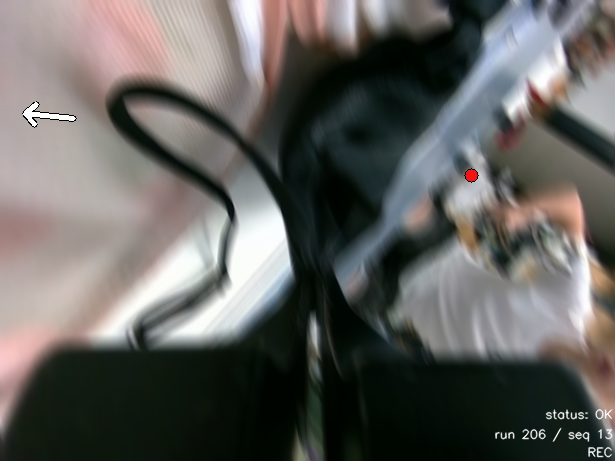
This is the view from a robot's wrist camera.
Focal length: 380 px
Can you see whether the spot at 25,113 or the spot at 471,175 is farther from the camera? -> the spot at 471,175
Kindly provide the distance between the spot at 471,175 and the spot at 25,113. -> around 1085 millimetres
